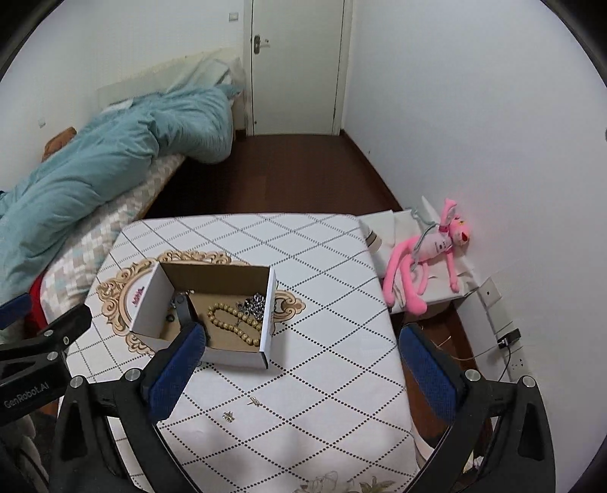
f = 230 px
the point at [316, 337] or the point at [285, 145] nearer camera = The point at [316, 337].
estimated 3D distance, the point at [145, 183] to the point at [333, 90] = 195.7 cm.
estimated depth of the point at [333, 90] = 179.0 cm.
